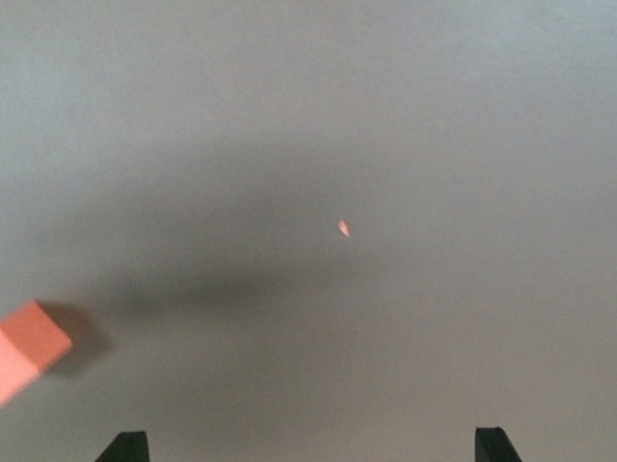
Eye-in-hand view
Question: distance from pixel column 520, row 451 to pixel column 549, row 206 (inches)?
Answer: 10.6

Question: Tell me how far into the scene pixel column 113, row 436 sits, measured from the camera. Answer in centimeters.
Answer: 63.9

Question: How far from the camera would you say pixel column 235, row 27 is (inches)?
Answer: 19.5

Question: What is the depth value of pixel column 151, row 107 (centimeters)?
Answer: 52.6

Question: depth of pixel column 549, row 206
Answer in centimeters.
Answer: 49.5

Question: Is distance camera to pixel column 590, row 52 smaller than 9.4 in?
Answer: Nope.

